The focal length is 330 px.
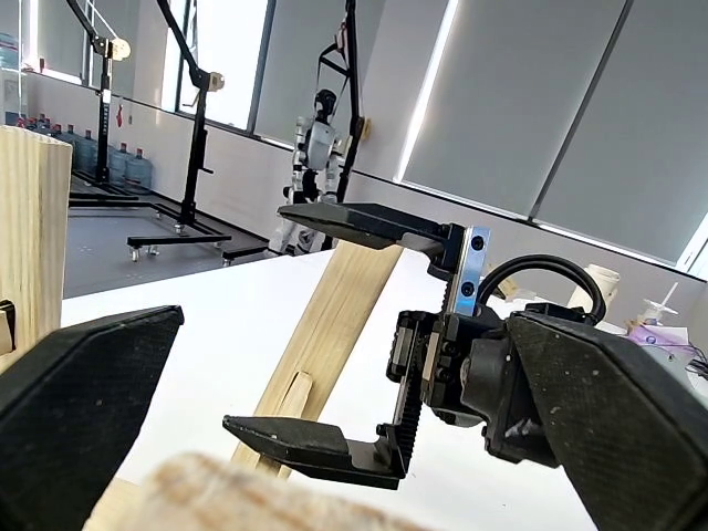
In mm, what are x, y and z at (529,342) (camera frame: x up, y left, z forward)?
(-13, -45, 86)

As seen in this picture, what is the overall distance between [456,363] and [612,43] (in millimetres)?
2564

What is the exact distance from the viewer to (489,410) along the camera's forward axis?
0.415 feet

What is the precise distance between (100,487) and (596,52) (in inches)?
104.37

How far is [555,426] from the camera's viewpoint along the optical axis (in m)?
0.07

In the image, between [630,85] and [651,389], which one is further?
[630,85]

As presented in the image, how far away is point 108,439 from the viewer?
0.07m

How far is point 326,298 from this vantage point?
22.1 cm

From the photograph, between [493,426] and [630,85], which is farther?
[630,85]

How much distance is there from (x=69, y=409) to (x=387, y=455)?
0.15 metres

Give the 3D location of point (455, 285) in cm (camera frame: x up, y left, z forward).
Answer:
(0.2, -5.2, 17.2)

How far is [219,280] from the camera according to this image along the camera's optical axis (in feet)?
2.03

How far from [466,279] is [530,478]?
34.0 cm

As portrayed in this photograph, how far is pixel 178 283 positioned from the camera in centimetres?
56.0

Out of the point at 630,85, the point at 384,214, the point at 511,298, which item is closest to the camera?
the point at 384,214

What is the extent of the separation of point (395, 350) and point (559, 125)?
2.40 m

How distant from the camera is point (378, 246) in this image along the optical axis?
7.01 inches

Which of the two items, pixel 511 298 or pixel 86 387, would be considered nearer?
pixel 86 387

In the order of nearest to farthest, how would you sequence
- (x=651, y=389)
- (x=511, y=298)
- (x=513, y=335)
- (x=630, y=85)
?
1. (x=651, y=389)
2. (x=513, y=335)
3. (x=511, y=298)
4. (x=630, y=85)

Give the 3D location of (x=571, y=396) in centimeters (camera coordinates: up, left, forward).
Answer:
(-2.2, -4.5, 7.0)

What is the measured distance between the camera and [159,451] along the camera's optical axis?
283mm

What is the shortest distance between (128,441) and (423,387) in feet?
0.40

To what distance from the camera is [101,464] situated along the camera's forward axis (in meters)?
0.07
